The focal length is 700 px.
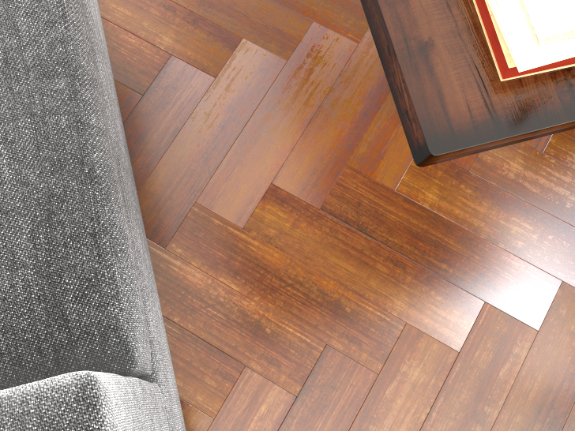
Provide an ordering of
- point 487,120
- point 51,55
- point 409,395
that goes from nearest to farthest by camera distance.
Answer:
point 487,120, point 51,55, point 409,395

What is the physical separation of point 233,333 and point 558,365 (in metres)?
0.74

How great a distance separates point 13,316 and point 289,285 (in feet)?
2.06

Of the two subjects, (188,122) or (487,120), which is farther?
(188,122)

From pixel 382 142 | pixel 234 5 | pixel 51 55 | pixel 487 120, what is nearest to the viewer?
pixel 487 120

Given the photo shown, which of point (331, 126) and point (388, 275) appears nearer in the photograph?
point (388, 275)

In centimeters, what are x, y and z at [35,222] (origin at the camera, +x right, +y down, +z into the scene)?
(-46, 1, 129)

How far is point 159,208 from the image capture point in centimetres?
169

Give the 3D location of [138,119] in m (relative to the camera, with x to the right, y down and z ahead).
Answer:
(-0.37, -0.24, 1.76)

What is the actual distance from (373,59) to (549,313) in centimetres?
76

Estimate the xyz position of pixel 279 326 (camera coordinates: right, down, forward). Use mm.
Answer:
(-19, 254, 1609)

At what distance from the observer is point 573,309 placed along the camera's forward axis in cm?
161

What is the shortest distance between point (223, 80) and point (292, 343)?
0.69m

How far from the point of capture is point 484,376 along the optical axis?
1.57 m

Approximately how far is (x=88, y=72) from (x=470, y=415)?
1.10 meters

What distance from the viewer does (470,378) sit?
1.57 meters

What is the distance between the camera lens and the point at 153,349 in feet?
4.67

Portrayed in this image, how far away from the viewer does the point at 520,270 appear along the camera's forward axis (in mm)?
1637

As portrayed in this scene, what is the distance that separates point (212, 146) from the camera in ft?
5.69

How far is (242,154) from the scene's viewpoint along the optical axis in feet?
5.67

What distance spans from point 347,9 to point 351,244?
64 cm

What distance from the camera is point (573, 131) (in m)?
1.73

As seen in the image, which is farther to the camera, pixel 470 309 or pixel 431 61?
pixel 470 309
